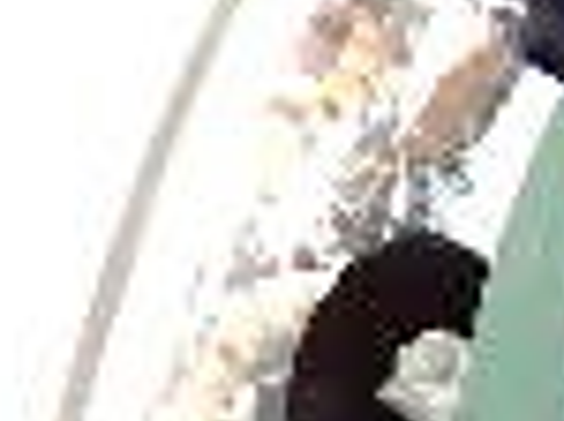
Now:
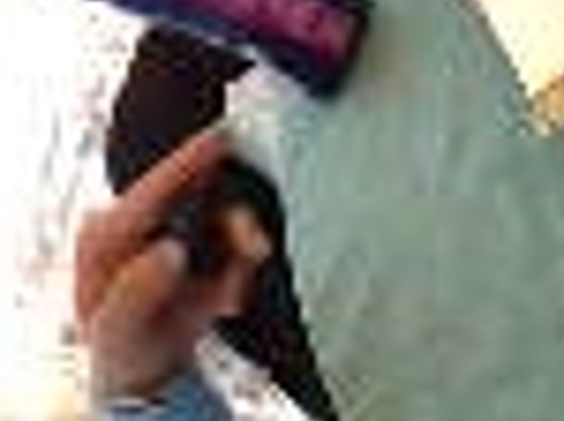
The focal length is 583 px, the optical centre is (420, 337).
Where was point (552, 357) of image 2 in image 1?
out of view
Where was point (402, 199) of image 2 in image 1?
out of view
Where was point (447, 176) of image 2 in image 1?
out of view
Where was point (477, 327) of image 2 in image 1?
out of view
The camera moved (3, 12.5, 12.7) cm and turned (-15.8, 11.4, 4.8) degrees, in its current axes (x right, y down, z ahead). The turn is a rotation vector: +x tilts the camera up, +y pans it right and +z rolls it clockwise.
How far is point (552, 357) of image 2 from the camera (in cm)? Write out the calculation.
Match in image 1: out of view, so can't triangulate
Estimated depth ≈ 18.5 cm
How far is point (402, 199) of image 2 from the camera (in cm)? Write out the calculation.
Match in image 1: out of view, so can't triangulate
Estimated depth ≈ 27.6 cm
